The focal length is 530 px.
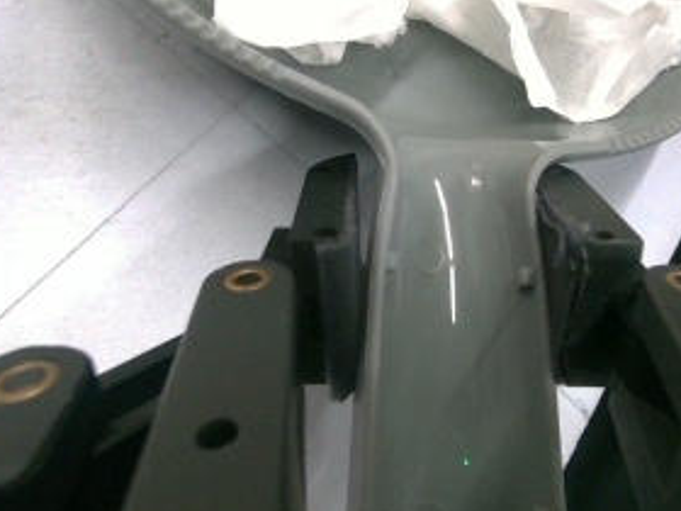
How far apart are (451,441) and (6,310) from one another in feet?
0.256

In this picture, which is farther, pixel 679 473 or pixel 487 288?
pixel 487 288

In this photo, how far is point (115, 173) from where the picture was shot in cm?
10.7

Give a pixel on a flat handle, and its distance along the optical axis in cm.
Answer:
(453,361), 8.0 cm

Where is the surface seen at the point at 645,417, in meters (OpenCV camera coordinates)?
(0.043, 0.023, 0.070)

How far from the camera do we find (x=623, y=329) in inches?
2.98

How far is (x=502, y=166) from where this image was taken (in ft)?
0.316

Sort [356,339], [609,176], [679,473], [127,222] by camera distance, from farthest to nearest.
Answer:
[609,176]
[127,222]
[356,339]
[679,473]

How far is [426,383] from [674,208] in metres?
0.105

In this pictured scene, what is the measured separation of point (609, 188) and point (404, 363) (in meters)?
0.090

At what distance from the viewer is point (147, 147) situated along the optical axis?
10.9 cm

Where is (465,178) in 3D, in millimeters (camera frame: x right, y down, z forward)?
(23, -14, 94)

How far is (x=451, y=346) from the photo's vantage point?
0.266 ft

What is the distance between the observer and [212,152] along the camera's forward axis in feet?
0.368

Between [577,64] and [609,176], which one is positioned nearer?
[577,64]

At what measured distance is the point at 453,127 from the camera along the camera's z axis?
0.369 feet

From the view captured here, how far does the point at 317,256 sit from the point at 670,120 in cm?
8.9

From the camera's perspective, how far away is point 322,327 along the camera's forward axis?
8.3cm
